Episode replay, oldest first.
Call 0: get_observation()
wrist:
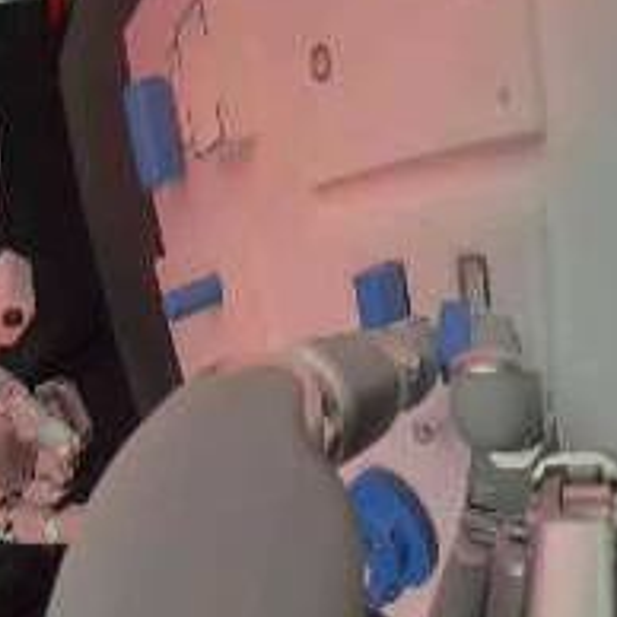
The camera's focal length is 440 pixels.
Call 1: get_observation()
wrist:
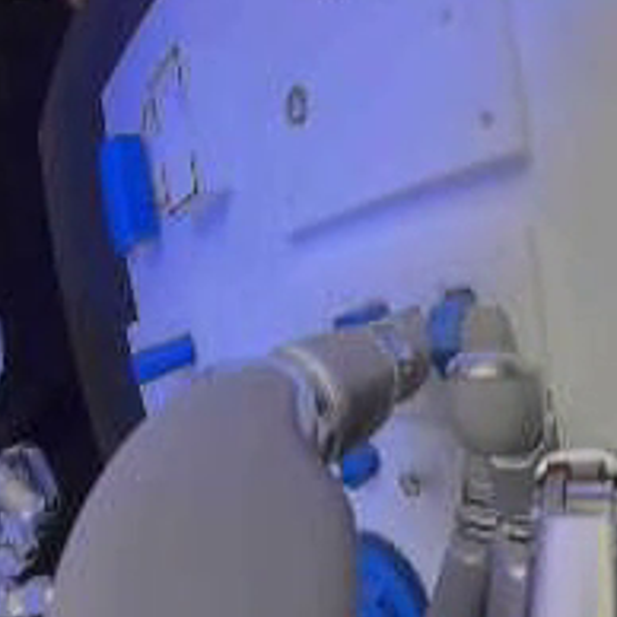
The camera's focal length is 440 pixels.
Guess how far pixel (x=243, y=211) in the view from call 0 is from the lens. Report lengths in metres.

0.25

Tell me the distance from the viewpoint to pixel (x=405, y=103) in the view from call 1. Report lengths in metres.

0.14

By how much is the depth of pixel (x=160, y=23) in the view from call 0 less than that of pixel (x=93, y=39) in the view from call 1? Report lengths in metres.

0.09

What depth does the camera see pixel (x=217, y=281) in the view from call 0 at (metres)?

0.27

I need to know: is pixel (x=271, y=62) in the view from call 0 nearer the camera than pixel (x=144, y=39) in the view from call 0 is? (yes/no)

Yes

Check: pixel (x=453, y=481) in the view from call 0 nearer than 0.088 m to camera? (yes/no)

No

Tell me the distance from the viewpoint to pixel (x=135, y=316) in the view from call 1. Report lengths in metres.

0.36

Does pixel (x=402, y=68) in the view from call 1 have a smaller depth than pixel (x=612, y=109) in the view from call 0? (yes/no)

No

